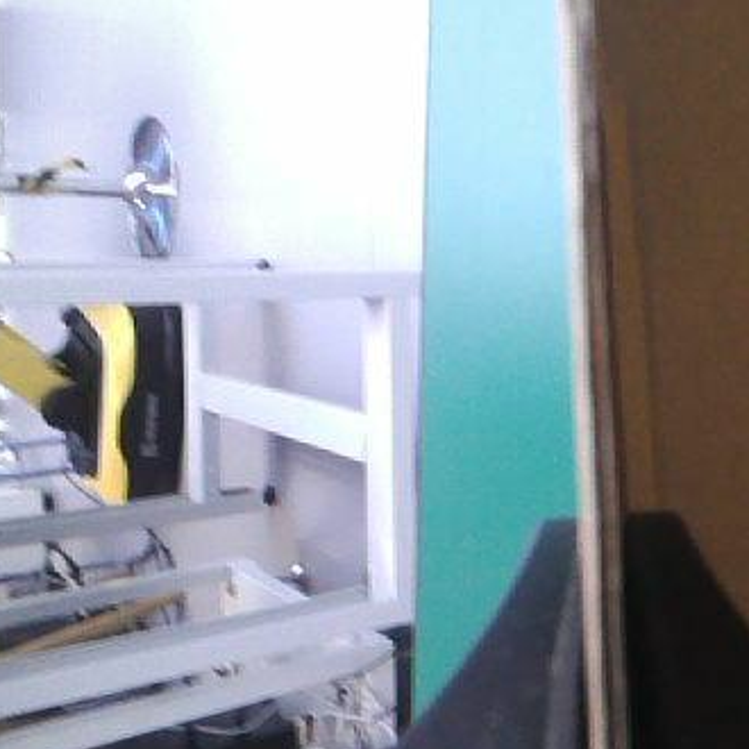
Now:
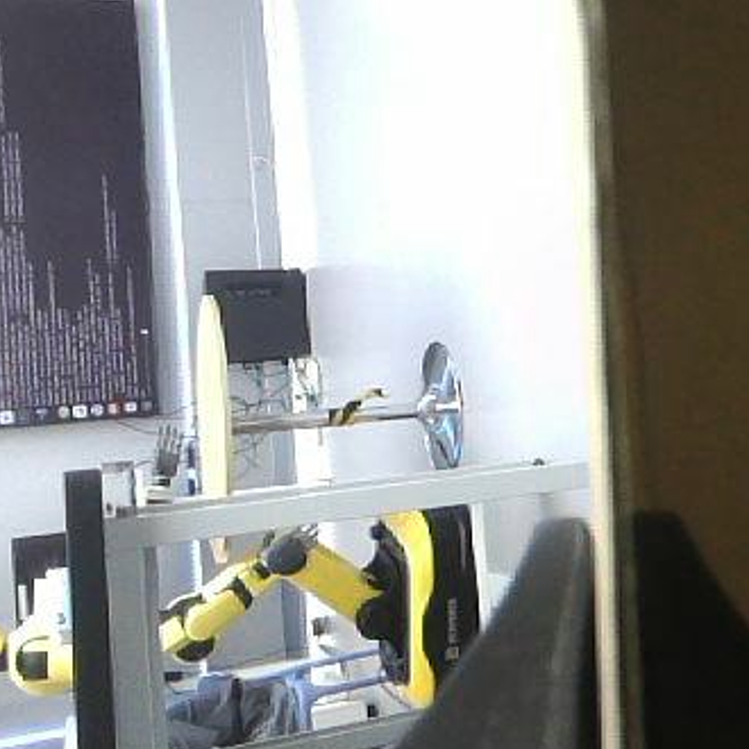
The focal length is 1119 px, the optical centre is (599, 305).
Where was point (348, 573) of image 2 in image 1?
[34, 357]
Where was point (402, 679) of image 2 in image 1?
[91, 473]
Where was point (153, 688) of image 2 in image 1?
out of view
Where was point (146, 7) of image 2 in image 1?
out of view
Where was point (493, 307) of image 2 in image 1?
[225, 89]
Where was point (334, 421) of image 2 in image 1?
[23, 188]
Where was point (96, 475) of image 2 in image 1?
out of view
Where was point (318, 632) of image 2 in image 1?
out of view
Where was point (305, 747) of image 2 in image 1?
out of view
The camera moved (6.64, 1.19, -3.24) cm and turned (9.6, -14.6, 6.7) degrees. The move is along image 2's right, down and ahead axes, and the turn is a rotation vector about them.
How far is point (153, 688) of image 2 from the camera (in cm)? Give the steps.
Match in image 1: out of view, so can't triangulate
Estimated depth ~ 148.0 cm
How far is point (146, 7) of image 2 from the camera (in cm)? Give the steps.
Match in image 1: out of view, so can't triangulate
Estimated depth ~ 484.1 cm
